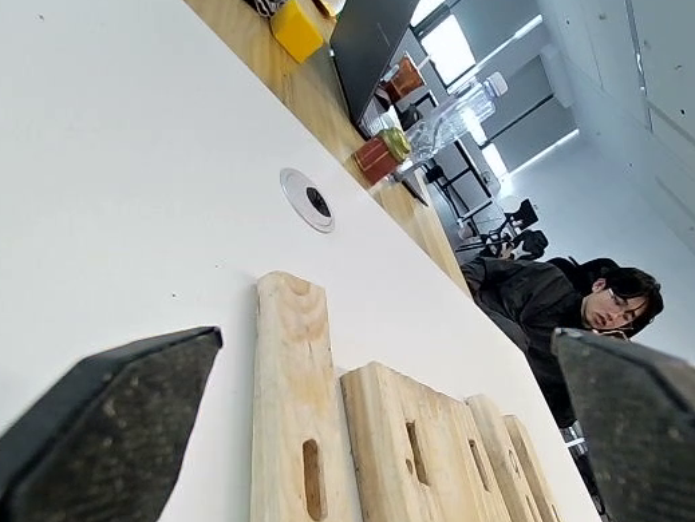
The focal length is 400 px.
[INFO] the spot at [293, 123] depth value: 429 mm
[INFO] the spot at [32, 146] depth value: 174 mm
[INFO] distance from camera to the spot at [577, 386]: 79 mm
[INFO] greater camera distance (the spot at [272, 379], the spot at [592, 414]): the spot at [272, 379]
